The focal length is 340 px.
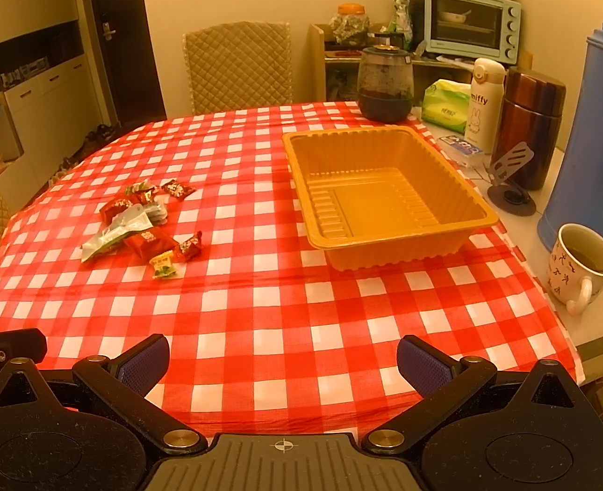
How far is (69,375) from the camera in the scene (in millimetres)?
74

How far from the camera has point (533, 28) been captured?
0.977 m

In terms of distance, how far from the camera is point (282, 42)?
1212mm

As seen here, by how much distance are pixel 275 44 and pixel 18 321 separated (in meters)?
1.278

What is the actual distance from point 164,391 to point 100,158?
2.010 feet

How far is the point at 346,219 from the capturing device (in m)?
0.455

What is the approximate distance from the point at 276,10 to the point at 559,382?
1.623 m

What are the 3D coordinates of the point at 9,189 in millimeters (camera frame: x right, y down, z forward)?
(-1899, -380, 1673)

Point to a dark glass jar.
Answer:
(385, 84)

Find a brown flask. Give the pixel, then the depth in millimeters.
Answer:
[527,127], 454 millimeters

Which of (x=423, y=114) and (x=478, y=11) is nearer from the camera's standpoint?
(x=423, y=114)

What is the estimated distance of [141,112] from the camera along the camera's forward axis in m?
3.002

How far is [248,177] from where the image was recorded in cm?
55.0

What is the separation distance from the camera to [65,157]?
230.2cm

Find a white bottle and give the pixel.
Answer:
(483, 103)

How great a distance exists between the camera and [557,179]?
0.382 metres

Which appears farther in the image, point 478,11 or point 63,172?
point 63,172

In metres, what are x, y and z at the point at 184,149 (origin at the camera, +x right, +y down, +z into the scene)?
(-0.234, -0.195, 0.661)

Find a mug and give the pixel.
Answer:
(584, 262)

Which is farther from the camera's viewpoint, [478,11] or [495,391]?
[478,11]
